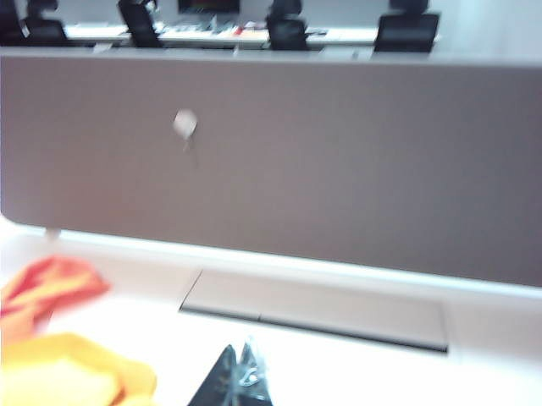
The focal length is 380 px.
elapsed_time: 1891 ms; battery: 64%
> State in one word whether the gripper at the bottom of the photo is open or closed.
Closed
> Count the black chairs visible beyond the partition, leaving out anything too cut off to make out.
There are four black chairs clearly visible beyond the partition.
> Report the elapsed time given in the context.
1891 ms
> In this photo, does the surface at (131, 155) lie less than 300 mm from the point the shot was taken from? Reply YES or NO.
NO
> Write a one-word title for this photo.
Workspace
